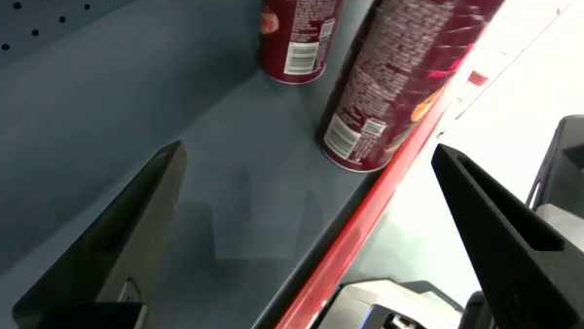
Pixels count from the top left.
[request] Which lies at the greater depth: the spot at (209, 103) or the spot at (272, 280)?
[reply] It's the spot at (209, 103).
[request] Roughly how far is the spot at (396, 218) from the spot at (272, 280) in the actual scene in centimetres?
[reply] It comes to 115.2 centimeters.
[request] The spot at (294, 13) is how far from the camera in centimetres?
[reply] 23.6 centimeters, roughly.
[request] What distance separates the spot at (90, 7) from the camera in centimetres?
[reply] The spot at (90, 7) sits about 28.8 centimeters away.
